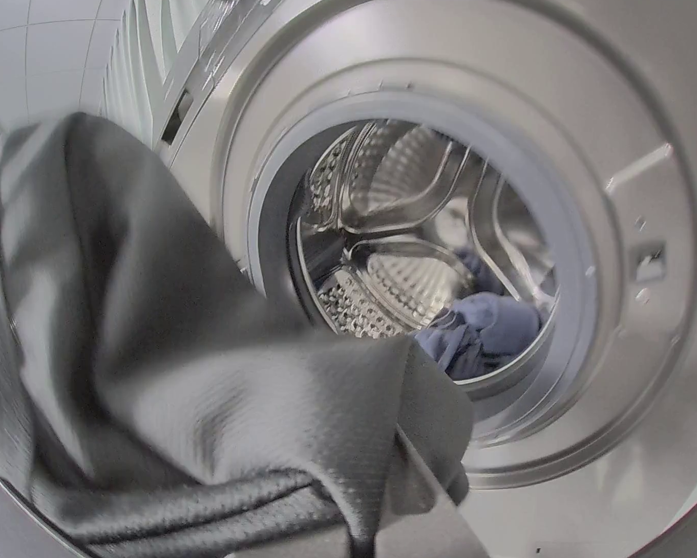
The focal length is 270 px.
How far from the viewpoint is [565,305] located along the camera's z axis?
0.420 ft

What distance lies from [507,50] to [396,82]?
6.8 centimetres

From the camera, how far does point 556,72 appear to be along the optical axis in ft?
0.291

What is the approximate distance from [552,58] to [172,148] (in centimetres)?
42.9

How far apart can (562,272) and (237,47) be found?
30.6 centimetres

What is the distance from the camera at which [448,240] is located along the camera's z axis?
0.441m

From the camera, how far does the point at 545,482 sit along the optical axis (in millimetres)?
170

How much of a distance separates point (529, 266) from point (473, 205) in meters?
0.138

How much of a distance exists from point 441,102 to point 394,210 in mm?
363

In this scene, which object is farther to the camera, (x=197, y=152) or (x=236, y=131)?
(x=197, y=152)

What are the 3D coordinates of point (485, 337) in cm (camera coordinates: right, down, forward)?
(18.2, 7.9, 32.7)

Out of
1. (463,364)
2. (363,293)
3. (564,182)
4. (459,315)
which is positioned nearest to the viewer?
(564,182)

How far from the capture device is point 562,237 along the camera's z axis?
116mm

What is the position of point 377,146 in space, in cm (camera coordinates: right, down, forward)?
(5.3, -24.5, 45.8)

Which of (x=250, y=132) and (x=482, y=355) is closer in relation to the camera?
(x=250, y=132)

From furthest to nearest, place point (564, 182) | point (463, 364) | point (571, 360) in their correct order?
point (463, 364), point (571, 360), point (564, 182)

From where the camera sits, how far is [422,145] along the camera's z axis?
1.342ft

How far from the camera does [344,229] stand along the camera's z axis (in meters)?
0.574

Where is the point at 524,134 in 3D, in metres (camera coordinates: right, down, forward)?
(0.092, -0.075, 0.111)

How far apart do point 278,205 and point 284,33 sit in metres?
0.159

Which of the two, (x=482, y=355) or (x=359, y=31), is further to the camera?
(x=482, y=355)

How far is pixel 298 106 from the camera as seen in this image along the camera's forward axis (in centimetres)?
18.9

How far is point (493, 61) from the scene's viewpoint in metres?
0.105
